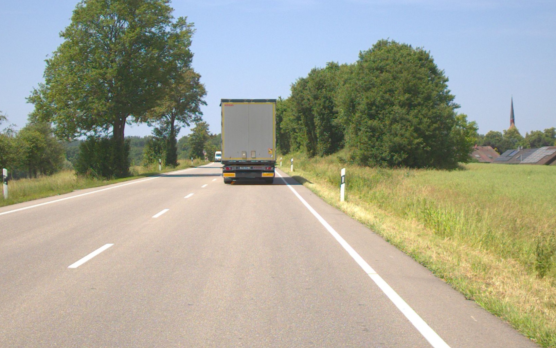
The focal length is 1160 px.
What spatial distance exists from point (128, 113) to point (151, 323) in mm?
64512

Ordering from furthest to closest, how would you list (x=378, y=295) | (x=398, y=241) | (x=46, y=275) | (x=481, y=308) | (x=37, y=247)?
1. (x=398, y=241)
2. (x=37, y=247)
3. (x=46, y=275)
4. (x=378, y=295)
5. (x=481, y=308)

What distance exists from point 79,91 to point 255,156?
75.7 feet

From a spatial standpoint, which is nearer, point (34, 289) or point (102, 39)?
point (34, 289)

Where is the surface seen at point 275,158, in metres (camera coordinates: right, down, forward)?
(-0.12, -0.69, 53.07)

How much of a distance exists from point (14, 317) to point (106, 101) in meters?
62.4

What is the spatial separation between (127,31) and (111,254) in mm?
59166

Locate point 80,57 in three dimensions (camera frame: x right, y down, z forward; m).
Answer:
(-12.55, -7.33, 73.70)

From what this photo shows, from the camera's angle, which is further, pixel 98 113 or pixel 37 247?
pixel 98 113

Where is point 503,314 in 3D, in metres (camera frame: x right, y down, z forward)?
(2.14, 1.33, 11.09)

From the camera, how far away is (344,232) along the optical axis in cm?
2212

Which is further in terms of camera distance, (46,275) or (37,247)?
(37,247)

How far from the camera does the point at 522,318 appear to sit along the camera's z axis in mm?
10513

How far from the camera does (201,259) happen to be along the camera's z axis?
54.8ft

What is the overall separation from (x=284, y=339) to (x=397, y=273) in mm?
5406

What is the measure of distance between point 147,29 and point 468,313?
6324 cm

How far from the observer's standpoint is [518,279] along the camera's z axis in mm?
15384

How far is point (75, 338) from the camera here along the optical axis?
9536 millimetres

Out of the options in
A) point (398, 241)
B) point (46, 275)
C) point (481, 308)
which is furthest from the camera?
point (398, 241)

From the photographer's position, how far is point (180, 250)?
1799 cm

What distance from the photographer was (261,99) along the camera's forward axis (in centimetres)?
5318

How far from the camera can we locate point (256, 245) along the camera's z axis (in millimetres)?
19049

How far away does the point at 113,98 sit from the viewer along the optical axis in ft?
240
